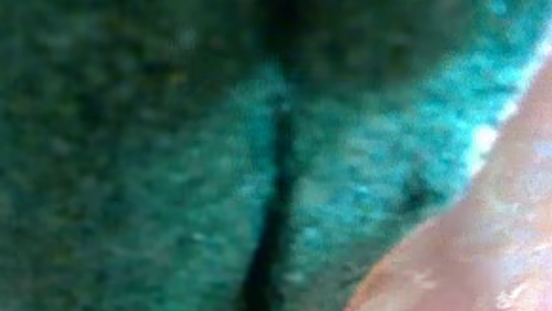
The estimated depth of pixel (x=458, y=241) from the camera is 7.9cm.
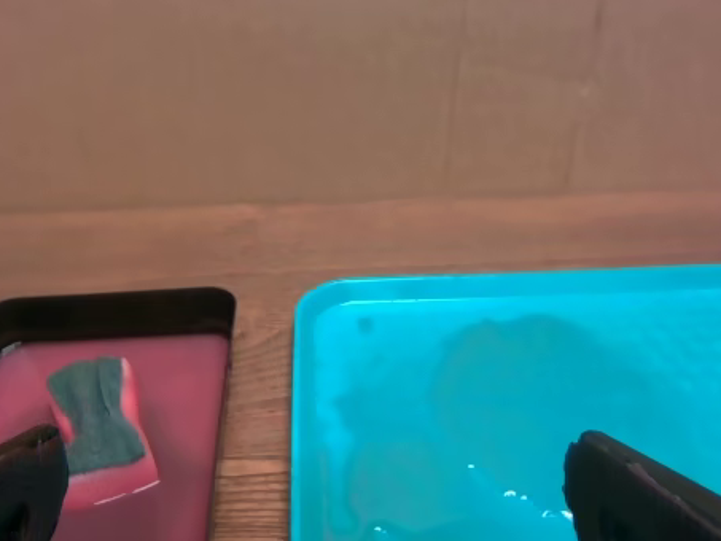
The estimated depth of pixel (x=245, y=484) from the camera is 27.5cm.
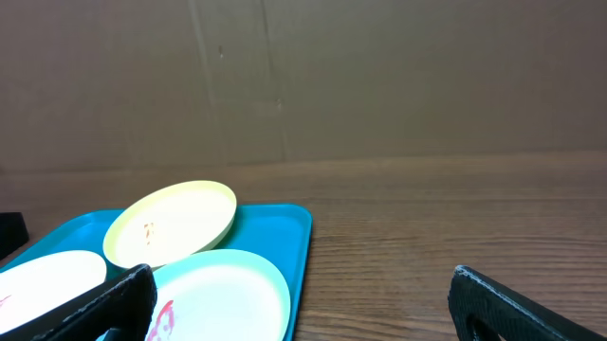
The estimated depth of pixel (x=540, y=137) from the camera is 54.2cm.
